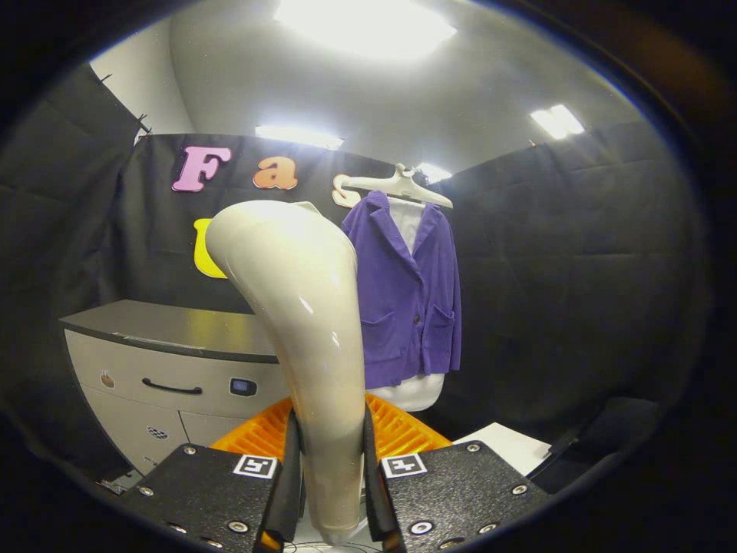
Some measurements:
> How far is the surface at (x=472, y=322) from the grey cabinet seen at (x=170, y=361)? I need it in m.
Around 1.17 m
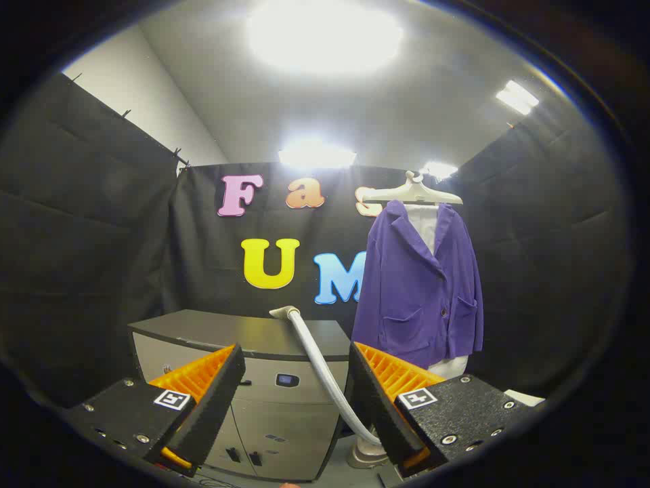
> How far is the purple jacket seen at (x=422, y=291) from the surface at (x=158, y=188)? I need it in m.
Around 1.37 m
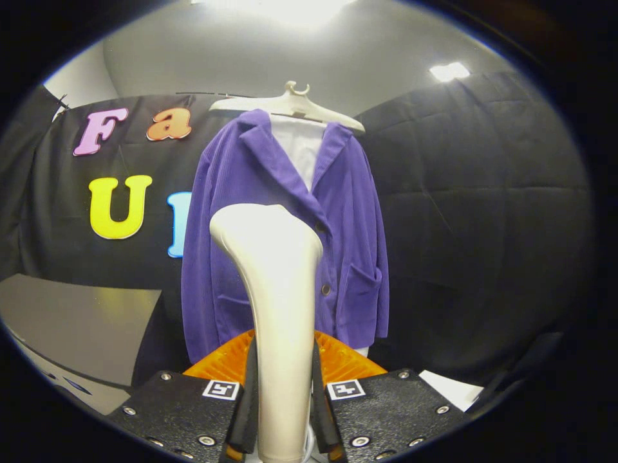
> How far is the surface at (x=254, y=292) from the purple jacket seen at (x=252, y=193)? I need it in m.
Around 0.26 m
